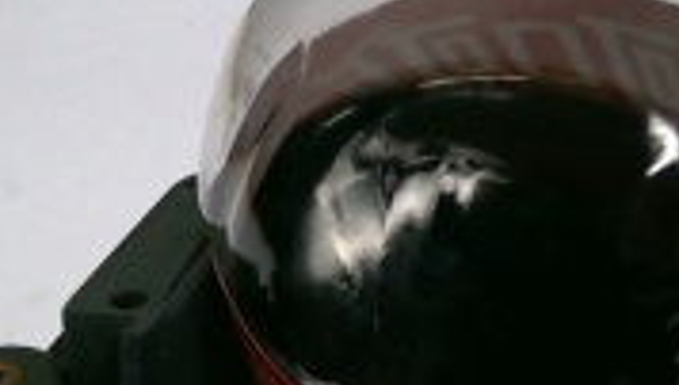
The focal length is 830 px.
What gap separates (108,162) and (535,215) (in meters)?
0.23

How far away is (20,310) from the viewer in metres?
0.24

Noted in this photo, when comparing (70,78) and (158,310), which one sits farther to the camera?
(70,78)

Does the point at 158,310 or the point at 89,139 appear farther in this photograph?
the point at 89,139

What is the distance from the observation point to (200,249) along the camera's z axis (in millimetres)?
88

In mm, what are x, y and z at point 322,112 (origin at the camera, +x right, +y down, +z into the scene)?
(-1, -7, 71)

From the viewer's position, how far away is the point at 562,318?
61 mm

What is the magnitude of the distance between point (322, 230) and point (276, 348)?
0.01 metres

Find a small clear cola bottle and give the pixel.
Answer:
(558, 268)

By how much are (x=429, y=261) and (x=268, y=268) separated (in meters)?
0.02

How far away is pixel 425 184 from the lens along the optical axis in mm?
65

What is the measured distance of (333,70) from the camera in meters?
0.07

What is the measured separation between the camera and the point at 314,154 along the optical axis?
7.1 centimetres

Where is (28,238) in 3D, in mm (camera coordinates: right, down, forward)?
(-89, 14, 255)

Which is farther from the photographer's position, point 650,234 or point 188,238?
point 188,238

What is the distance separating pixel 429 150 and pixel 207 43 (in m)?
0.26

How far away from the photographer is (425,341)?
0.208 feet

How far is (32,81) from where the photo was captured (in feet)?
0.98
